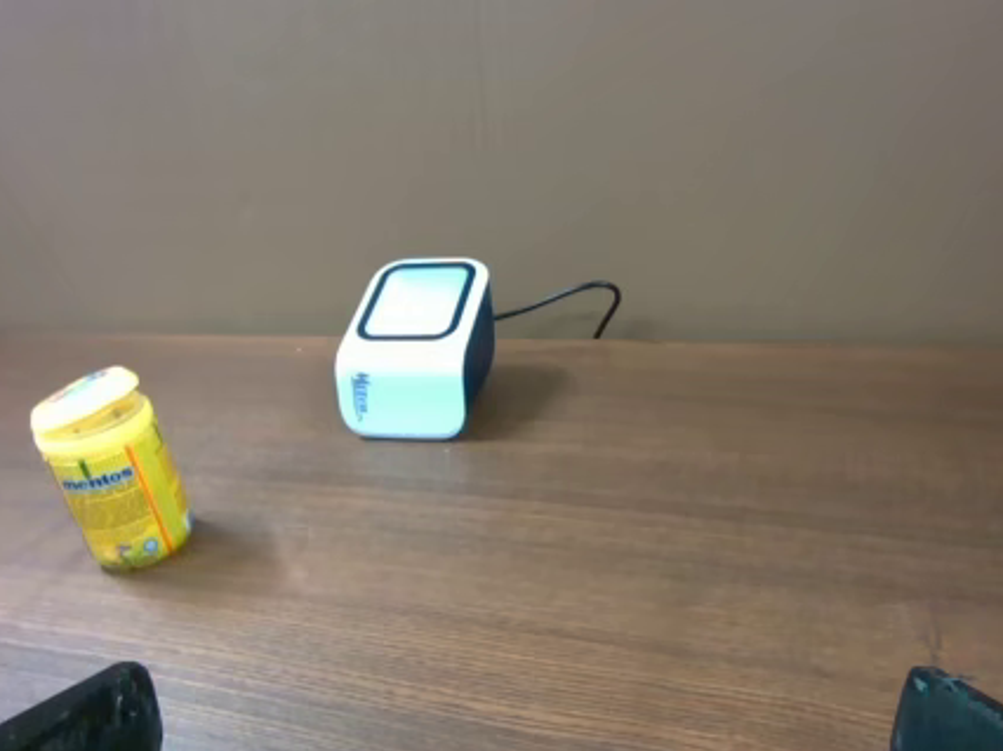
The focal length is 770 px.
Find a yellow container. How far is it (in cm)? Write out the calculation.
Location: (97, 436)
Edges: (73, 385), (161, 557)
Size in pixels = √((161 - 73)² + (557 - 385)²) = 193 px
Real size ≈ 10.2 cm
Depth = focal length × real size / size in pixels = 770 × 10.2 / 193 = 40.7 cm
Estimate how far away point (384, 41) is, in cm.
57.7
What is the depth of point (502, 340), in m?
0.658
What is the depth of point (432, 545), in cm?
41.3
